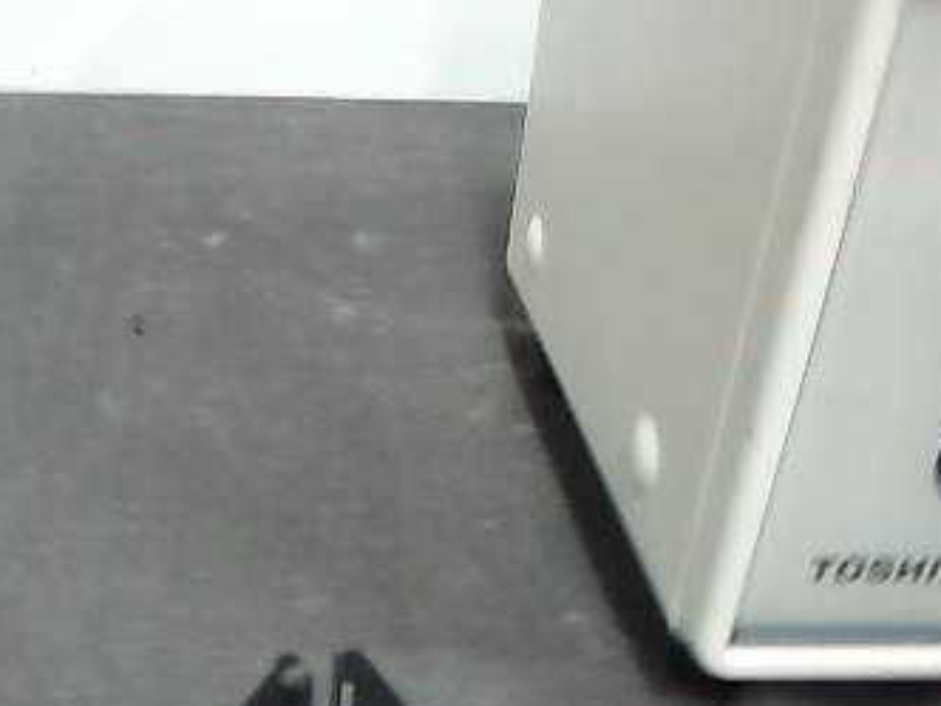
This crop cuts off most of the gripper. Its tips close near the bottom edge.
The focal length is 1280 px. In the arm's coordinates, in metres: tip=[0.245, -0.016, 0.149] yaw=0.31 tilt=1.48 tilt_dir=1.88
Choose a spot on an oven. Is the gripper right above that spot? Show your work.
Oven: pixel (871, 185)
Spot straight below the gripper: below the image
Error right in the image ~ 0.095 m
Error up in the image ~ 0.122 m
Image right, in the arm's axes = (cos(yaw), sin(yaw)) = (cos(0.31), sin(0.31)) = (0.952, 0.305)
Image up, in the arm's axes = (-sin(yaw), cos(yaw)) = (-0.305, 0.952)
Move = error right * image right + error up * image up = 0.095 * (0.952, 0.305) + 0.122 * (-0.305, 0.952) = (0.053, 0.145) m
New position = tip + move = (0.245, -0.016) + (0.053, 0.145) = (0.298, 0.129) m
Distance to move = sqrt(0.053**2 + 0.145**2) = 0.154 m
Lined up (within 0.02 m)? 0.154 >= 0.02, so no
